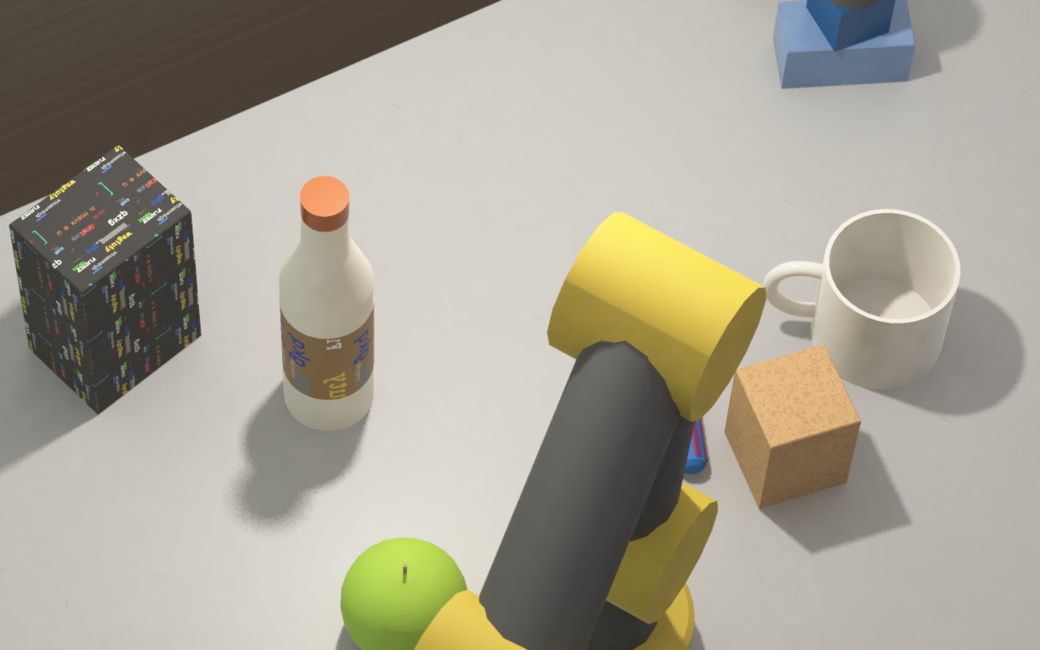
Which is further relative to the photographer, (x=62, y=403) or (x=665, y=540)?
(x=62, y=403)

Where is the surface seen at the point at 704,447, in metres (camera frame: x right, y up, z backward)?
(0.121, -0.080, -2.233)

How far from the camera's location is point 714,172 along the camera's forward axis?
2368 millimetres

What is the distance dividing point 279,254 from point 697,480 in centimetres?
32.9

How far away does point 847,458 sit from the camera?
2208 mm

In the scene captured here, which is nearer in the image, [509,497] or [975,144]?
[509,497]

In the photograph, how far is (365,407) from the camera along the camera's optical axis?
2244mm

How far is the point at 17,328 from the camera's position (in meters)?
2.279

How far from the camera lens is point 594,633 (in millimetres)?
2104

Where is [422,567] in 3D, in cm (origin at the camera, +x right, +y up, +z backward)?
(-6.0, -15.1, -211.1)

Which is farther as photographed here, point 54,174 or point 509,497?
point 54,174

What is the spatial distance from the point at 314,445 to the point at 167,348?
0.389 ft

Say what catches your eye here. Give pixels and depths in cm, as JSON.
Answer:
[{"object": "mug", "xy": [878, 296], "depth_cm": 231.3}, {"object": "block", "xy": [843, 66], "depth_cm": 239.2}]

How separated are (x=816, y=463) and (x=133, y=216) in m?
0.467

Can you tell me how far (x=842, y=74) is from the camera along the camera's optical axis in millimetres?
2400

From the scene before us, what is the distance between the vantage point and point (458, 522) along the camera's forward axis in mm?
2212

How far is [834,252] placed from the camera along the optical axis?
2.258m

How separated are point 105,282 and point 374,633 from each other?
0.278 metres
